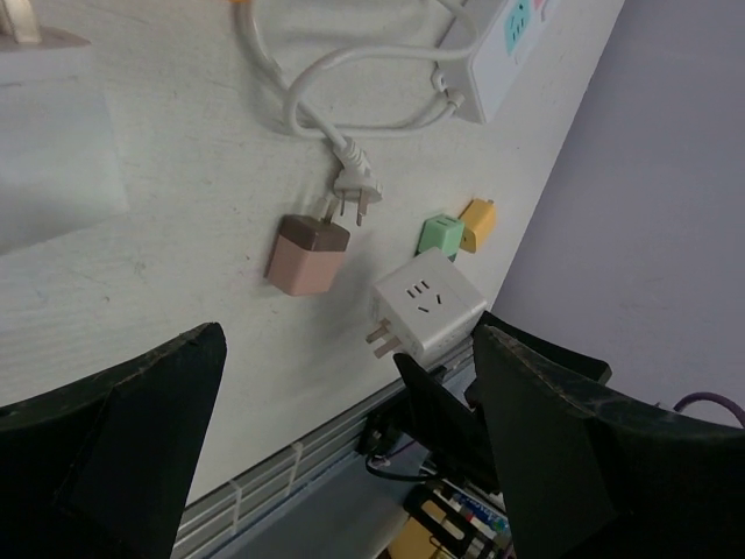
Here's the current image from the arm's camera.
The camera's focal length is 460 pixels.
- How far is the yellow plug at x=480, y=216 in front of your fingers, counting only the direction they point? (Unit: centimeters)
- 28.4 centimeters
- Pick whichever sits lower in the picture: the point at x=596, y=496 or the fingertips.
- The point at x=596, y=496
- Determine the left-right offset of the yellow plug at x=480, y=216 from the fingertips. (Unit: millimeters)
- Right by 127 millimeters
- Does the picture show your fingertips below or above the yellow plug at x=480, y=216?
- Below
